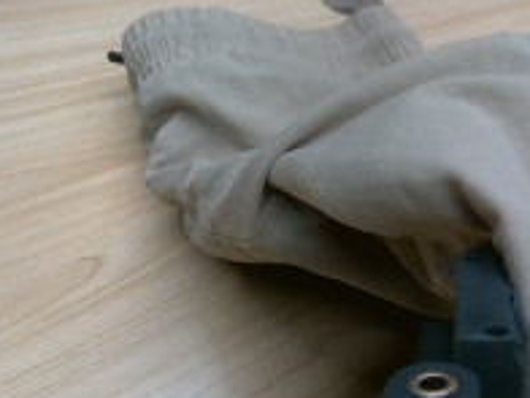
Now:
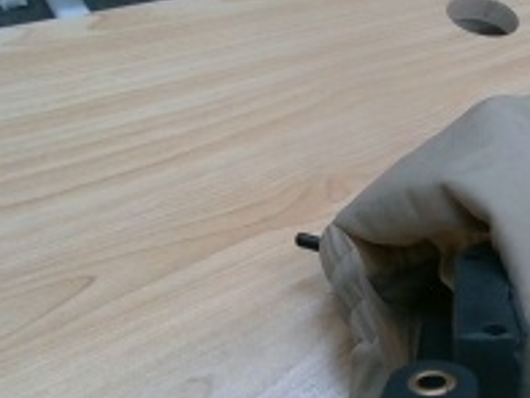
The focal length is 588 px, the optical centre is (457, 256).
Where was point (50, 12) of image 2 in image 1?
out of view
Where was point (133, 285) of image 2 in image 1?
[32, 193]
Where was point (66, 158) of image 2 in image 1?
out of view
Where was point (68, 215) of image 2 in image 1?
out of view
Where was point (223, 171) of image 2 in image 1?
[113, 113]
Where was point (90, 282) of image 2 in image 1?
out of view
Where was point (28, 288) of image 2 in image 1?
out of view
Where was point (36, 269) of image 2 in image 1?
out of view
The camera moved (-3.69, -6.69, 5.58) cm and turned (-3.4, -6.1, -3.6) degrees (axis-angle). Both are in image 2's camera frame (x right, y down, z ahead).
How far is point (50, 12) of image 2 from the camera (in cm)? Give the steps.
Match in image 1: out of view, so can't triangulate
Depth ~ 136.7 cm
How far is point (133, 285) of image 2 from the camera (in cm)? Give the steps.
Match in image 1: (32, 193)
Lens distortion: too large to triangulate
Depth ~ 22.5 cm
